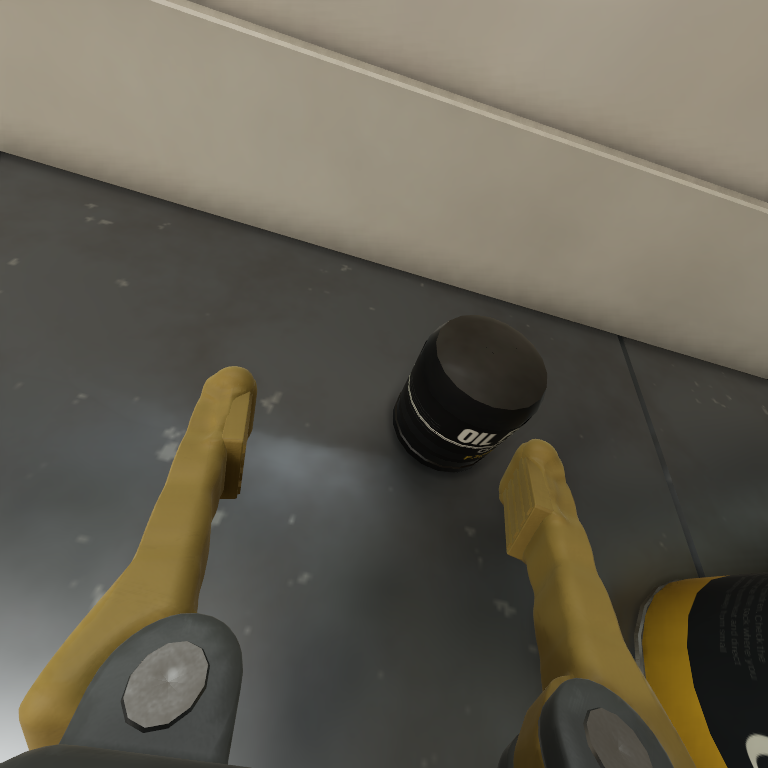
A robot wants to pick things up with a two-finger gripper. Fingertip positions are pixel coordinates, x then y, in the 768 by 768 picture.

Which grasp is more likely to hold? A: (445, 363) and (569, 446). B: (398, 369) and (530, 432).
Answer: B

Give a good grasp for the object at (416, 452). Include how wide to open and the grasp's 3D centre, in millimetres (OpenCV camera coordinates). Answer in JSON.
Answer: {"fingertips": [[412, 346], [530, 433]], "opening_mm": 90, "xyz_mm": [53, 3, 212]}

